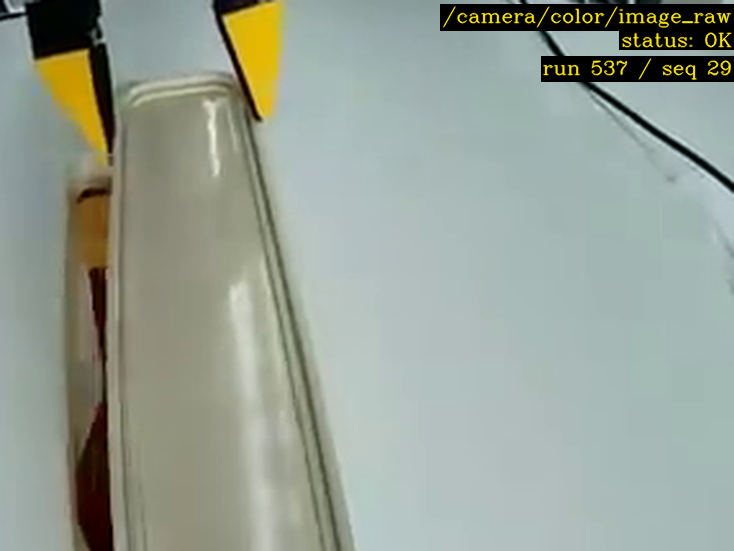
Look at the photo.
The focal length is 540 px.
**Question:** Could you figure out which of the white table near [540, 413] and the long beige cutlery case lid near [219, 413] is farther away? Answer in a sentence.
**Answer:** Comparing the long beige cutlery case lid near [219, 413] and the white table near [540, 413], the more distant object is the white table.

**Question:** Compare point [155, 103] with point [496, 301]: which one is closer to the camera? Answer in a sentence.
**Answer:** Of point [155, 103] and point [496, 301], the camera is closer to point [155, 103].

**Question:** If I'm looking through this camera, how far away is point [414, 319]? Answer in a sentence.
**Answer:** The range from the camera to point [414, 319] is 24.2 cm.

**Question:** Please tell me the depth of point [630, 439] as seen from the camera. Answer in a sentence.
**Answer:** The photo places point [630, 439] at a depth of 23.5 cm.

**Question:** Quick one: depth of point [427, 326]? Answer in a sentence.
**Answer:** The camera depth at point [427, 326] is 24.2 cm.

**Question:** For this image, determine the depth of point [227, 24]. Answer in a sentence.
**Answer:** The camera depth at point [227, 24] is 17.3 cm.

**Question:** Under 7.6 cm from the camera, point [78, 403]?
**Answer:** Nope.

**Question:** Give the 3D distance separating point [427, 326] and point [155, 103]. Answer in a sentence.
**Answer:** Point [155, 103] lies at a distance from point [427, 326] of about 15.3 cm.

